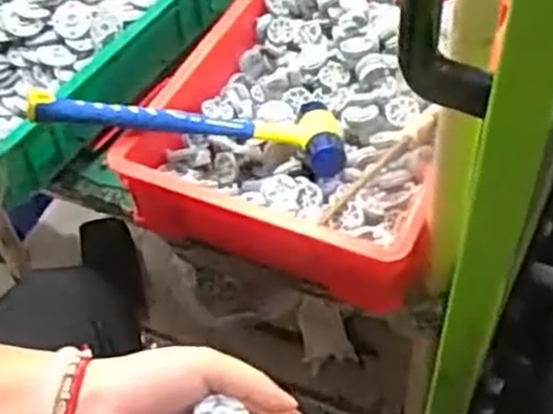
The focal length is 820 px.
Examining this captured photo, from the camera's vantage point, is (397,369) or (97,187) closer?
(97,187)

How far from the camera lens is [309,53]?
0.81 metres

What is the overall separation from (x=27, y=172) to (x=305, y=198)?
0.27 metres

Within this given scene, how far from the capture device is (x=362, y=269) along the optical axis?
63.8 centimetres

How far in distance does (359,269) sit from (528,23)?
374mm

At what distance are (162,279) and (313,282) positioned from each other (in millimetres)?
306

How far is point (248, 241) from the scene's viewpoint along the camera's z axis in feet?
2.23

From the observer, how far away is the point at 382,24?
788 mm

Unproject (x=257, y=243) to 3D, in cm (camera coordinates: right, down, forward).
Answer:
(-1.6, 3.0, 67.7)

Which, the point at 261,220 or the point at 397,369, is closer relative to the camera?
the point at 261,220

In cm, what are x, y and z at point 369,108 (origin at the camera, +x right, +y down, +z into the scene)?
(8.5, -9.0, 74.8)

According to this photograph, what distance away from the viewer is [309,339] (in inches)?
36.51

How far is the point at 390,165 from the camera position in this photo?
0.70m

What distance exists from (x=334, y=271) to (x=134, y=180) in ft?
0.60

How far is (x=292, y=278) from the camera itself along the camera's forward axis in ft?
2.34

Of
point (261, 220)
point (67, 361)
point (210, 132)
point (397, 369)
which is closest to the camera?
point (67, 361)

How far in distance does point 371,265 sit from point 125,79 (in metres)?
0.34

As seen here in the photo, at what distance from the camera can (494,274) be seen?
0.40 meters

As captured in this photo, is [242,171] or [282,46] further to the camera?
[282,46]

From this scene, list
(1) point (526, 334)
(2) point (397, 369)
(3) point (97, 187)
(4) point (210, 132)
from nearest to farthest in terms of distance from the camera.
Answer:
(1) point (526, 334) < (4) point (210, 132) < (3) point (97, 187) < (2) point (397, 369)

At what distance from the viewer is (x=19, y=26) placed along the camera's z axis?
85.3 centimetres

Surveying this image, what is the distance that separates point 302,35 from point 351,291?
0.28 metres

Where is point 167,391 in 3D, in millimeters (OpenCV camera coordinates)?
(-57, 97, 435)
